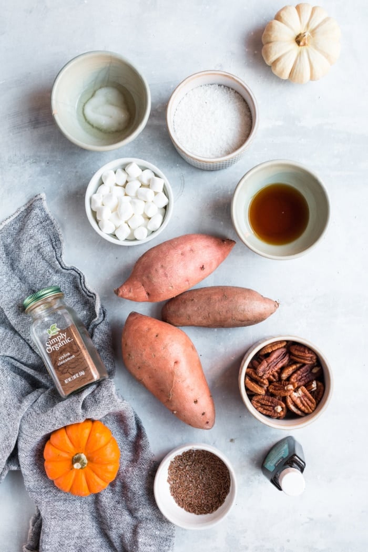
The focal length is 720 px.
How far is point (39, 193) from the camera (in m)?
0.801
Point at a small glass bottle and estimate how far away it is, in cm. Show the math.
Position in the image: (63, 341)
Edges: (38, 292), (85, 386)
Span in the image = √((85 − 38)² + (386 − 292)²) = 105 px
Real span ≈ 10.9 cm
Distance = focal length × real span / span in the image = 720 × 10.9 / 105 = 74.7 cm
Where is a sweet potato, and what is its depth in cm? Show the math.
Position in the image: (174, 267)
Edges: (117, 295), (232, 239)
Span in the image = √((232 − 117)² + (295 − 239)²) = 128 px
Real span ≈ 13.3 cm
Distance = focal length × real span / span in the image = 720 × 13.3 / 128 = 74.8 cm
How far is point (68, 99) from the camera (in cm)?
76.6
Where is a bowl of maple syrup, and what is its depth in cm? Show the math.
Position in the image: (279, 209)
Edges: (253, 167), (306, 251)
Span in the image = √((306 − 253)² + (251 − 167)²) = 99 px
Real span ≈ 10.7 cm
Distance = focal length × real span / span in the image = 720 × 10.7 / 99 = 77.8 cm
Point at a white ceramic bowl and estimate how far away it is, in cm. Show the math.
Position in the image: (85, 87)
Edges: (55, 122), (142, 75)
Span in the image = √((142 − 55)² + (122 − 75)²) = 99 px
Real span ≈ 10.5 cm
Distance = focal length × real span / span in the image = 720 × 10.5 / 99 = 76.4 cm
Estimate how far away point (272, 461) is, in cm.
77.2
